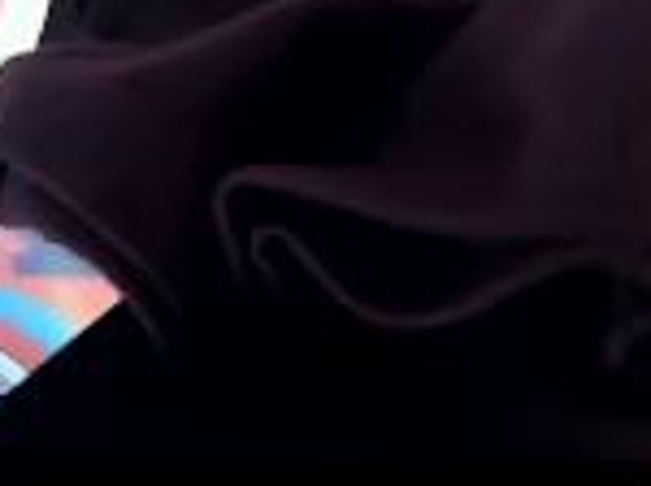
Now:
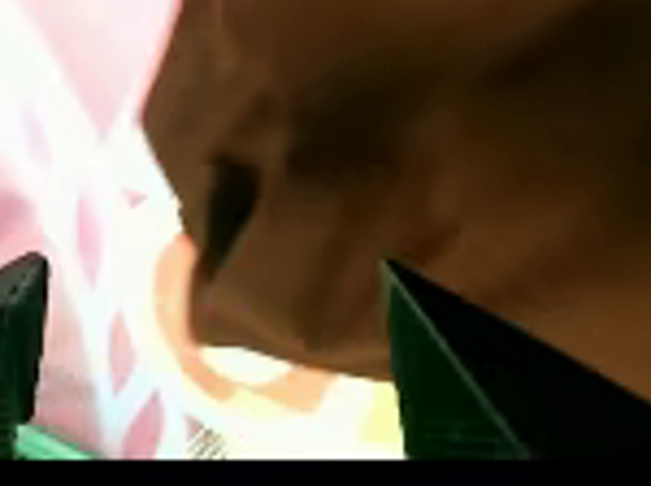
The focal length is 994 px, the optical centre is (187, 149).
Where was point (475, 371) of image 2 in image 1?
on the gripper
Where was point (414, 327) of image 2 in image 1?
on the gripper
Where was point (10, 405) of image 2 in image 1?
on the gripper
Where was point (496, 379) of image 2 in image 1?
on the gripper
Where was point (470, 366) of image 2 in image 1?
on the gripper
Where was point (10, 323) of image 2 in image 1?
on the gripper
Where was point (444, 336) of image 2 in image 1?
on the gripper
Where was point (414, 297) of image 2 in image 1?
on the gripper
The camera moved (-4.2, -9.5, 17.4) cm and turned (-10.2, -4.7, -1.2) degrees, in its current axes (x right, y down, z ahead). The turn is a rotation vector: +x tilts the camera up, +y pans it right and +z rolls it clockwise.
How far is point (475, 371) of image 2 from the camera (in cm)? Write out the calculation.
Match in image 1: it moves with the camera, so can't triangulate
Depth by eye ~ 12.3 cm
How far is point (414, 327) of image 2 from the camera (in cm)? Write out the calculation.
Match in image 1: it moves with the camera, so can't triangulate
Depth by eye ~ 14.5 cm
